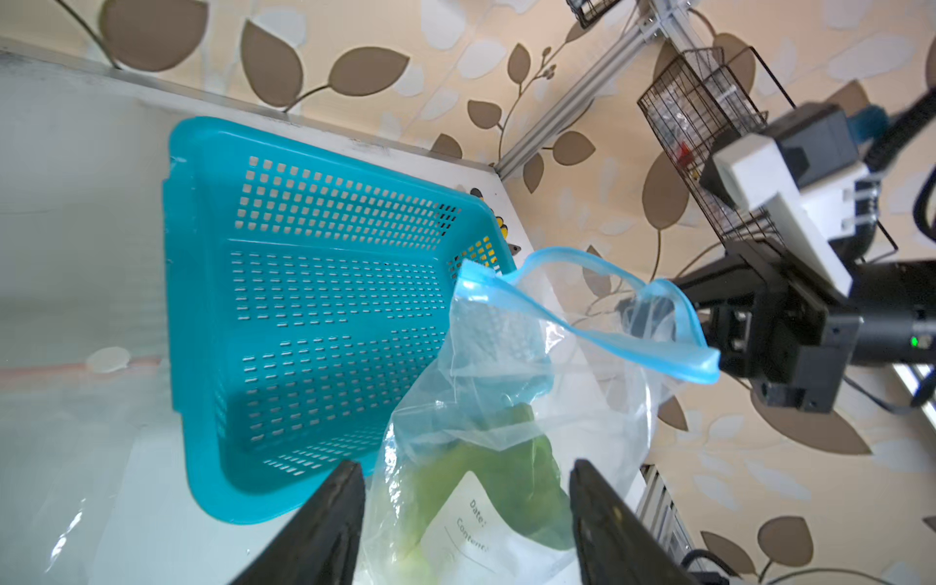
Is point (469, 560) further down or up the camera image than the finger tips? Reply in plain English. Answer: Point (469, 560) is further down in the camera image.
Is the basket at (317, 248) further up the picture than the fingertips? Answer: Yes.
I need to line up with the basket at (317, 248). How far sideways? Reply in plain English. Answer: About 0.172m left.
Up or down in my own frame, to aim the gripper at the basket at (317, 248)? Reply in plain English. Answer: Go down.
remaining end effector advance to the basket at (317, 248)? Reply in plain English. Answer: 0.293m ahead.
